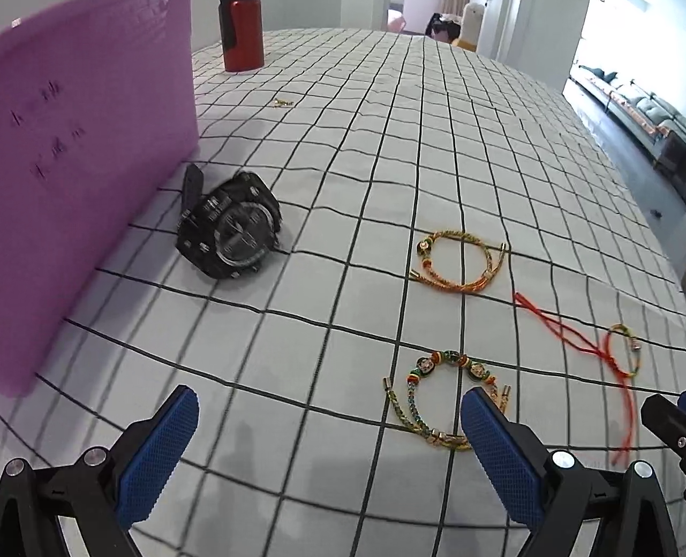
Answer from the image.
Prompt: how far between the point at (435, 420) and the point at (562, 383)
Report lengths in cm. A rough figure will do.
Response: 9

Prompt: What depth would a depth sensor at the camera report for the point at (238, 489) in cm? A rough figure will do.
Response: 13

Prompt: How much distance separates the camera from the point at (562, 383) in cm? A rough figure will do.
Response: 17

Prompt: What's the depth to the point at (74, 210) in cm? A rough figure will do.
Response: 16

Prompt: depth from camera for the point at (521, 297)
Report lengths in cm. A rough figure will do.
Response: 21

